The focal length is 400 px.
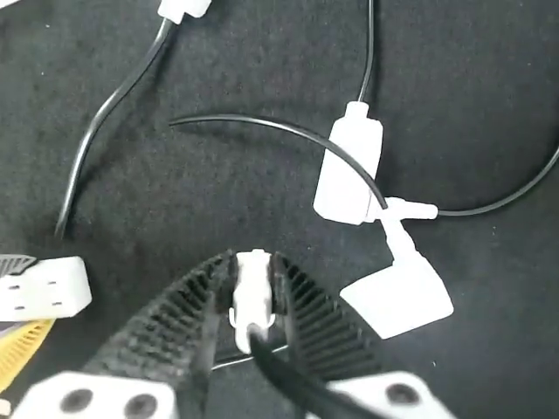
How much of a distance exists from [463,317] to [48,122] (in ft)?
0.81

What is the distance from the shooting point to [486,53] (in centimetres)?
19.1

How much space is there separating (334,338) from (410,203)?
11.7cm

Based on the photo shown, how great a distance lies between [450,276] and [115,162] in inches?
7.48

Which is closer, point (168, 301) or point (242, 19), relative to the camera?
point (168, 301)

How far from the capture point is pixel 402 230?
0.622 ft

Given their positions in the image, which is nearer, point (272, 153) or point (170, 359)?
point (170, 359)

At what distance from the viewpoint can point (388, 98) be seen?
0.652 feet

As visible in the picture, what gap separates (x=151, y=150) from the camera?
216mm

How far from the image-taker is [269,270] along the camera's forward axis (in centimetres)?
12.8

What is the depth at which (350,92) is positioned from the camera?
200mm

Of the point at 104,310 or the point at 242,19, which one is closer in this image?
the point at 242,19

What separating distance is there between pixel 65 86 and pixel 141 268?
4.23 inches

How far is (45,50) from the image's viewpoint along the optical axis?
214 mm

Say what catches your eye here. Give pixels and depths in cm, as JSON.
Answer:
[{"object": "small white plug", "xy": [252, 302], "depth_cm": 11.9}, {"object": "white angled plug", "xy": [397, 292], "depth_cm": 19.6}]

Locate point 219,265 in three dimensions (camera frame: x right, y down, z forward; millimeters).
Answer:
(-17, 19, 122)

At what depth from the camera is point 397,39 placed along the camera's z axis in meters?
0.19

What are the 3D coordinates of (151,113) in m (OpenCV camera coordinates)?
(-0.066, -0.048, 0.213)
